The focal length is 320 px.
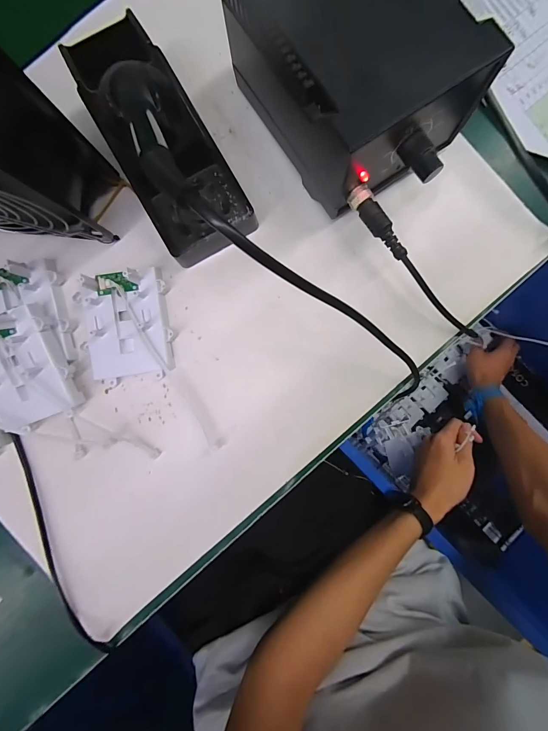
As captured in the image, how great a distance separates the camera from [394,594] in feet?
1.204

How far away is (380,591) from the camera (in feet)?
1.214

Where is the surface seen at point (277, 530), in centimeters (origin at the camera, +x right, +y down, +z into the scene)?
(0.8, 19.9, 41.3)

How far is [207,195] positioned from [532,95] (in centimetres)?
28.3

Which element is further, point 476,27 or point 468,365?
point 468,365

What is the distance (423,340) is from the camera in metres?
0.257

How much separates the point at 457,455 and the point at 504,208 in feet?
0.976

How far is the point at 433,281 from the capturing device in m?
0.259

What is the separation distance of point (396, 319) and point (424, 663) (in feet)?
1.013

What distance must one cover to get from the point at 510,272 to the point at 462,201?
0.072 meters

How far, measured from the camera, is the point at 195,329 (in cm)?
26.4

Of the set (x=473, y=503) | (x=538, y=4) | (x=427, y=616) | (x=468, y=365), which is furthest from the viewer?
(x=473, y=503)

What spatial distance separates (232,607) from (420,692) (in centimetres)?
21.0

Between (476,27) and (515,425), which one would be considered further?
(515,425)

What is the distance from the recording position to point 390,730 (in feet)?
0.958

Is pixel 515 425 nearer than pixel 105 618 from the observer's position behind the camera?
No

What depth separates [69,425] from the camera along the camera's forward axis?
0.270m

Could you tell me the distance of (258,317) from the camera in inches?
10.40

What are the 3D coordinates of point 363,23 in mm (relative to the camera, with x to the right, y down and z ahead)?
(51, -192, 161)

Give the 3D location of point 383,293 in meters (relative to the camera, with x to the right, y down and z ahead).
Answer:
(0.092, -0.061, 0.256)

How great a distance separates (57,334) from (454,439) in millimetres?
460

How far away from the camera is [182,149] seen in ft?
0.688

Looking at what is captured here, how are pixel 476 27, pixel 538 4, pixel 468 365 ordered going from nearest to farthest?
1. pixel 476 27
2. pixel 538 4
3. pixel 468 365
